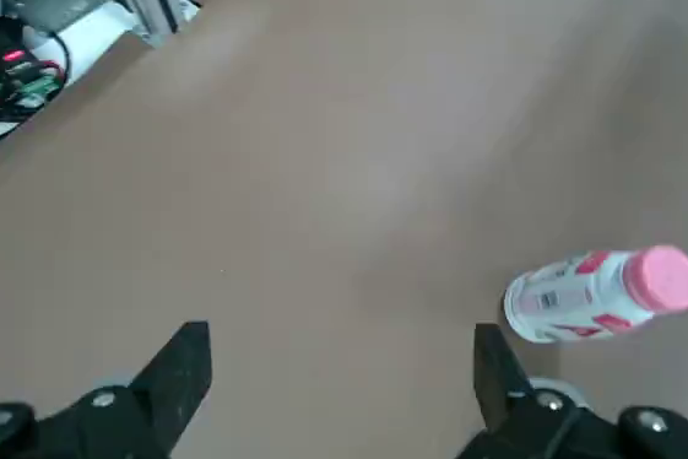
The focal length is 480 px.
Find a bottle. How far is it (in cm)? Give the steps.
Position in the image: (595, 295)
Endpoints: (588, 252), (614, 333)
Size in pixels = √((614 - 588)² + (333 - 252)²) = 85 px
Real size ≈ 6.0 cm
Depth = focal length × real size / size in pixels = 480 × 6.0 / 85 = 33.9 cm
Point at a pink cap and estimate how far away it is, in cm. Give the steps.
Position in the image: (660, 275)
Endpoints: (661, 246), (661, 312)
Size in pixels = 312 - 246 = 66 px
Real size ≈ 4.1 cm
Depth = focal length × real size / size in pixels = 480 × 4.1 / 66 = 29.8 cm
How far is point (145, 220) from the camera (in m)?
0.465
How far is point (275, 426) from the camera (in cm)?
41.7
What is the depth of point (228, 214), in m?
0.477
